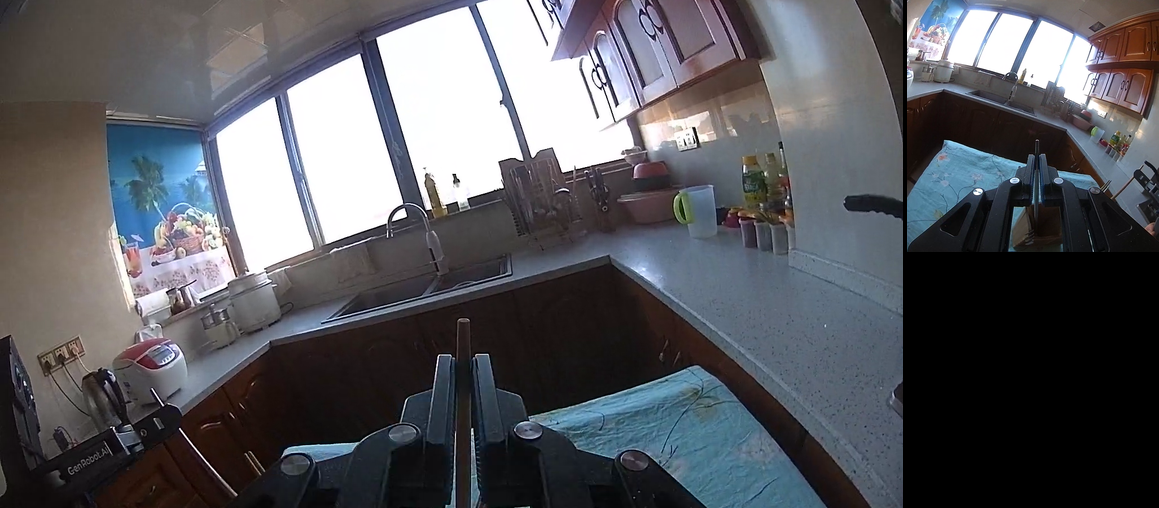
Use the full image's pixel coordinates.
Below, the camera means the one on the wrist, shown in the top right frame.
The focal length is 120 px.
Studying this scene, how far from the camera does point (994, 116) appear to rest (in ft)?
3.68

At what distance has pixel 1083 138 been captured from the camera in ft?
3.68

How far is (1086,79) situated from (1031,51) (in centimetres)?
93.4

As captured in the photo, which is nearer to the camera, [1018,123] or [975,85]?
[1018,123]

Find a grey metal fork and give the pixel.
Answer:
[1036, 146]

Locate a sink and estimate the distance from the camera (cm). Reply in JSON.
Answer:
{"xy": [994, 96], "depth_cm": 143.7}

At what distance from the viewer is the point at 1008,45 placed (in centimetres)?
151.2

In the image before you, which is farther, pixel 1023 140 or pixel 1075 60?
pixel 1075 60

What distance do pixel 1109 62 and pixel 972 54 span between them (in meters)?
1.91

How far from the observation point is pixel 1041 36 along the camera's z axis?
1.50m

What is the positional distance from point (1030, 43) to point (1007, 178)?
72.58 inches

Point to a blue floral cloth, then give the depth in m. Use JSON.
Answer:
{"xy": [963, 174], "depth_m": 0.334}

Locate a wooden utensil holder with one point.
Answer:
(1051, 219)

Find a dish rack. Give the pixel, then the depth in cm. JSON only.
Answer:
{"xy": [1052, 98], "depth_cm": 147.4}

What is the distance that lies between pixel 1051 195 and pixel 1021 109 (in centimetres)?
126.9

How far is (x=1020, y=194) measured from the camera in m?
0.07

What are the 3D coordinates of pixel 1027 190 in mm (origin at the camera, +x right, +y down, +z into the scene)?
(-4, 44, 73)

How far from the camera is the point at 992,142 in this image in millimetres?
1210

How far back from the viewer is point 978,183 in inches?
13.00

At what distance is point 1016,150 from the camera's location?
1.27 m

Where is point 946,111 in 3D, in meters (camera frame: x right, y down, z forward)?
(-0.926, -0.151, 1.042)

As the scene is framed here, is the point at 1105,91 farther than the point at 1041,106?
No
